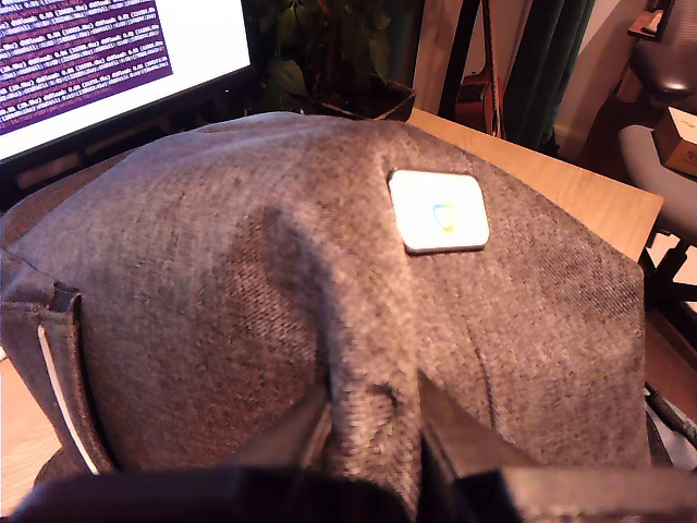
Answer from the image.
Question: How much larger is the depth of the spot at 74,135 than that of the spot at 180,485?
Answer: Around 0.395 m, I think.

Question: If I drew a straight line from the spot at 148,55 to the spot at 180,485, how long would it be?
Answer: Roughly 0.510 m in a straight line.

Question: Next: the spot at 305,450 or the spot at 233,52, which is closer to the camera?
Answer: The spot at 305,450 is the nearer one.

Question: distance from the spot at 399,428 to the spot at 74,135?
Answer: roughly 0.472 m

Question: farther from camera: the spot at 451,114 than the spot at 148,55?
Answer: yes

